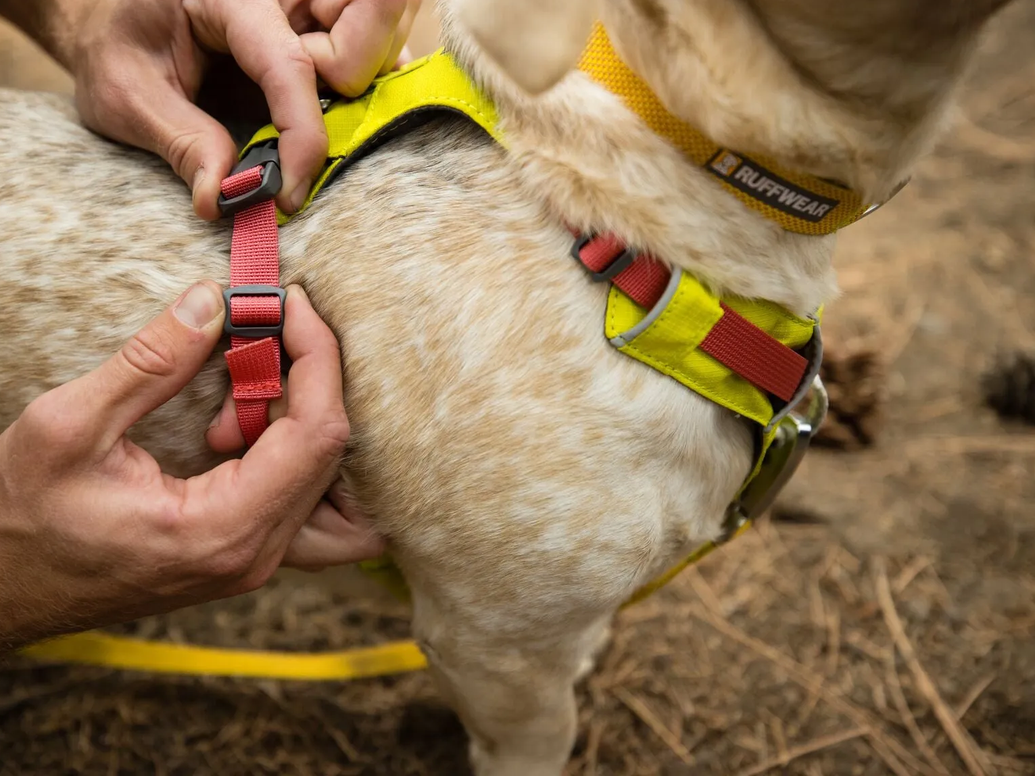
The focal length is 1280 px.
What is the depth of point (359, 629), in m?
0.774
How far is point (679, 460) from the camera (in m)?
0.489
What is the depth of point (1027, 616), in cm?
73.5
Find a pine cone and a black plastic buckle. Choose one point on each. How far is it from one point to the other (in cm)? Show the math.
Pine cone: at (851, 400), depth ~ 85.0 cm
Black plastic buckle: at (266, 178), depth ~ 49.8 cm
Gap across the image ~ 35.2 cm
Depth gap = 85.0 - 49.8 = 35.2 cm
Straight-line distance = sqrt(gap across the image**2 + depth gap**2) = sqrt(35.2**2 + 35.2**2) = 49.8 cm
